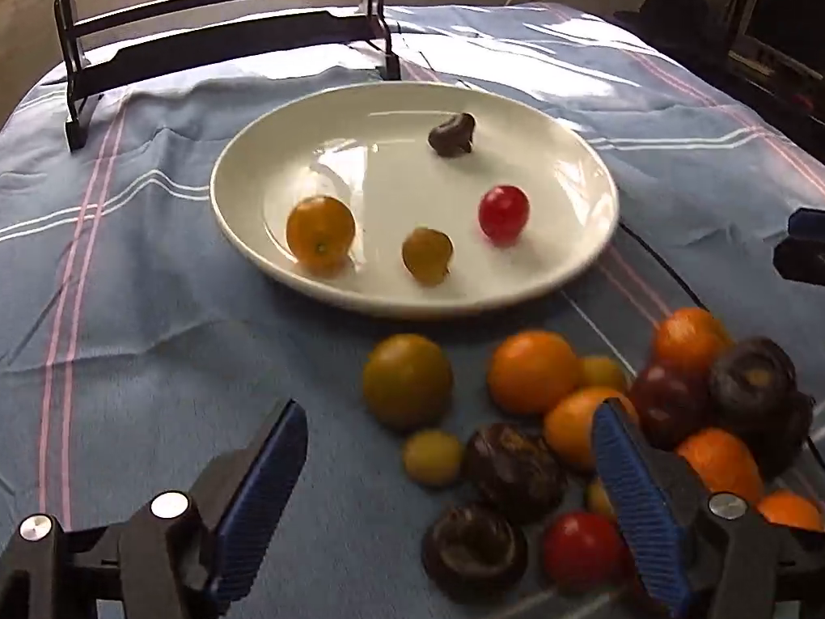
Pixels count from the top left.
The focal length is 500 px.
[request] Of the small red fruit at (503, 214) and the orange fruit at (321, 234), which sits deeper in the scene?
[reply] Farther: the small red fruit
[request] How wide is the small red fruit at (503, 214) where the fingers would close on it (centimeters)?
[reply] Roughly 3.0 cm.
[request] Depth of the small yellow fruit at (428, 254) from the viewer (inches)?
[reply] 9.9 in from the camera.
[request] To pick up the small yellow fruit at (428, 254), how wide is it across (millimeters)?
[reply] That'd be about 26 mm.
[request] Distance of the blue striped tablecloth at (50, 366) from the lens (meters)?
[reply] Approximately 0.199 m.
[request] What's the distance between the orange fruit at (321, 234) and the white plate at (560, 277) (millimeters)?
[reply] 121 mm
